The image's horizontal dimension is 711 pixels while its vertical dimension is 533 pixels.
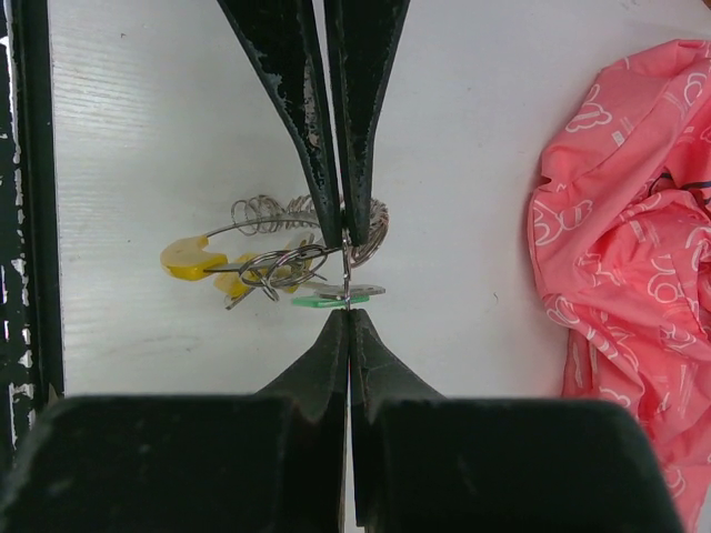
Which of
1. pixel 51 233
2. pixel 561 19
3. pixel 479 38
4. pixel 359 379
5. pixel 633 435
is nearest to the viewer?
pixel 633 435

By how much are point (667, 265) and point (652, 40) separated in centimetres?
23.0

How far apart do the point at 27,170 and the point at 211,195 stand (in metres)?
0.090

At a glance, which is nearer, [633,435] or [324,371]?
[633,435]

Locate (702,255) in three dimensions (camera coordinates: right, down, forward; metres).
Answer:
(0.278, -0.010, 0.344)

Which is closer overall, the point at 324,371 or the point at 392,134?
the point at 324,371

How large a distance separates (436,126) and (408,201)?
6.0 centimetres

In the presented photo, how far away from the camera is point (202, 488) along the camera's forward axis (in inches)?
1.21

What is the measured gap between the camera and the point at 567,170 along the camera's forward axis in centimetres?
35.5

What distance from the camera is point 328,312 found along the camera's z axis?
296mm

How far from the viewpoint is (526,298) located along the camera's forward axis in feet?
1.232

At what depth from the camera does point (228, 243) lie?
26.4 centimetres

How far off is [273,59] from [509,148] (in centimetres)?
30.4

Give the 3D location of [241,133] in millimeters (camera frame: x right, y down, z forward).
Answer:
(-68, -81, 260)

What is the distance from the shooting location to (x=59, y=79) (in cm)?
21.9

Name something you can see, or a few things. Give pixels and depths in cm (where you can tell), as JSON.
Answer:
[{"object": "coiled grey keyring", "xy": [298, 214]}, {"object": "green key", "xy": [324, 301]}, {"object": "crumpled pink cloth", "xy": [633, 222], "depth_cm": 36.1}, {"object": "yellow-tagged key", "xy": [191, 259]}]

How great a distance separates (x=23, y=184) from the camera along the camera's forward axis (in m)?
0.217

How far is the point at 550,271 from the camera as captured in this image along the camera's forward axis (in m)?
0.331
